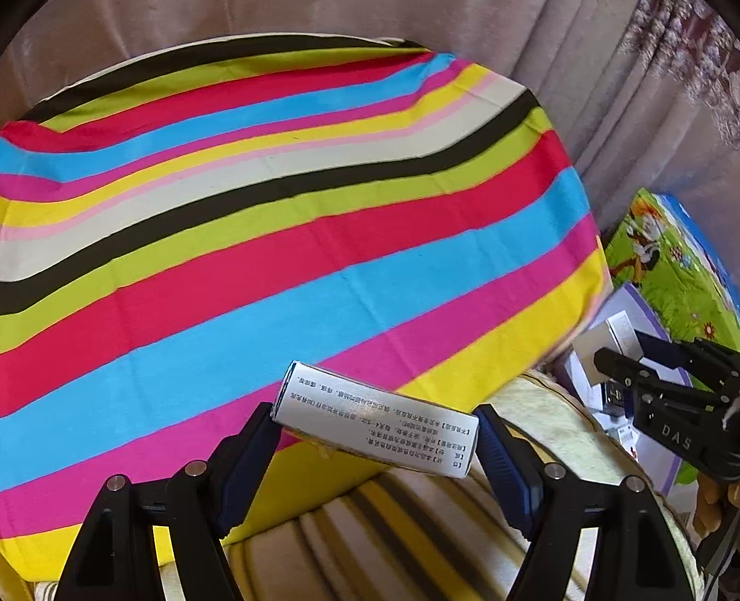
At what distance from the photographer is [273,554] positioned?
0.107 metres

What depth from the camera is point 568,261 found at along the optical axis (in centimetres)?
30.8

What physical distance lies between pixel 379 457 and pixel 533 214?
354mm

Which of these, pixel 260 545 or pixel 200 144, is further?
pixel 200 144

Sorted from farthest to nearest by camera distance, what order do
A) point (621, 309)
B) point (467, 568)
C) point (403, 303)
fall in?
point (621, 309)
point (403, 303)
point (467, 568)

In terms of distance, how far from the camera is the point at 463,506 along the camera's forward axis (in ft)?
0.387

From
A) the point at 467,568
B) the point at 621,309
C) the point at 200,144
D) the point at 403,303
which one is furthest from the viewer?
the point at 621,309

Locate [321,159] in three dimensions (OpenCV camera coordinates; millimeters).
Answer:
(-58, -171, 344)

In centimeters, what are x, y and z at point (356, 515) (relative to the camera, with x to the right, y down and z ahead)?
(-0.7, 10.6, 12.7)

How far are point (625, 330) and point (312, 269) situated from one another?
23.9cm

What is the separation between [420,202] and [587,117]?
850mm

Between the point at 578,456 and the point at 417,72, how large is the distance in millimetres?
614

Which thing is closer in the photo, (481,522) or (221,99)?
(481,522)

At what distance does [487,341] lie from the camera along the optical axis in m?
0.236

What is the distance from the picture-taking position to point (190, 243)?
0.767 feet

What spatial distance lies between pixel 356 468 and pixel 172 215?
0.902 ft

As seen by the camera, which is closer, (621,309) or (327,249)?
(327,249)

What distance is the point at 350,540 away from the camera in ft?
0.366

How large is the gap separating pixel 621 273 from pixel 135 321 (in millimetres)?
857

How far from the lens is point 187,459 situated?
14.2 cm

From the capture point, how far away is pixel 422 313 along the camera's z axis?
23.8 cm

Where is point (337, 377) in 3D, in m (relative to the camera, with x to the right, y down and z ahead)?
(-0.011, 0.026, 0.101)

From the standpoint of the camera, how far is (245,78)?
386 millimetres
